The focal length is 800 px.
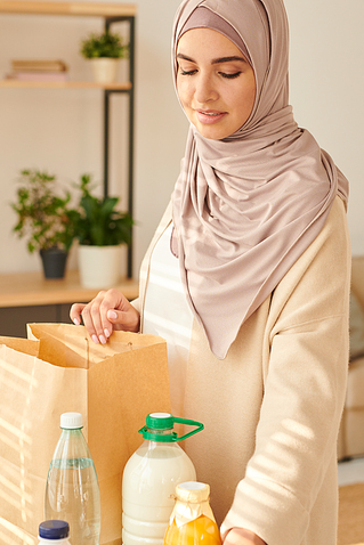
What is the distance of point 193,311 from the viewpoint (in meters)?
1.19

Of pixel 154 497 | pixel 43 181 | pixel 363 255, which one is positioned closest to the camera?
pixel 154 497

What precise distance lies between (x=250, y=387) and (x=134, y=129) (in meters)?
2.75

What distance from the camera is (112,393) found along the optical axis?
966 millimetres

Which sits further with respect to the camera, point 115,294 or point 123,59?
point 123,59

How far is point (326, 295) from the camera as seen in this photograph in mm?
1055

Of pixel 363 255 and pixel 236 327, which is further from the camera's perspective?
pixel 363 255

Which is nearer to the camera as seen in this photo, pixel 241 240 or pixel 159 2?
pixel 241 240

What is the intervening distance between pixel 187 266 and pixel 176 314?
0.27 feet

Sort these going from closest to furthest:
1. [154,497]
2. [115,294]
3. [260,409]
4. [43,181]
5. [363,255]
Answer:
[154,497] < [260,409] < [115,294] < [43,181] < [363,255]

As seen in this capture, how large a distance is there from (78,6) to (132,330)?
7.85 ft

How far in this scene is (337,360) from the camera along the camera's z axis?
3.38 ft

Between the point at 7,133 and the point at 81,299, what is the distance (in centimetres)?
91

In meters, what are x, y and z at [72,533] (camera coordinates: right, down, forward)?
(-0.13, 0.30, 0.90)

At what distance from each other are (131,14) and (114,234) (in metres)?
0.96

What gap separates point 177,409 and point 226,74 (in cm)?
51

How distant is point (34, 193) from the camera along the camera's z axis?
369 cm

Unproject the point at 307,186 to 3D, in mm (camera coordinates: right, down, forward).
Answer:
(177, -121, 1128)

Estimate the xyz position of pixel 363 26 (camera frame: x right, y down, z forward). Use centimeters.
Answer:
(98, -133, 438)

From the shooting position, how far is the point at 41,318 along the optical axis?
3361mm

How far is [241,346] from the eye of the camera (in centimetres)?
115

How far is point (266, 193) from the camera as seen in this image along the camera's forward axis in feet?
3.88

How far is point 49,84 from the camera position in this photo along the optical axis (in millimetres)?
3469
